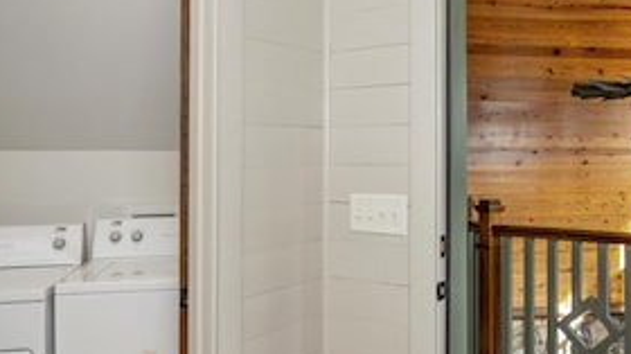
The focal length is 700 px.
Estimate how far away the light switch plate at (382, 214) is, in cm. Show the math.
Edge pixels: (348, 214), (408, 214)
Real span ~ 17.9 cm
Apparent span = 408 - 348 = 60 px
Distance = focal length * real span / apparent span = 700 * 17.9 / 60 = 208.8 cm
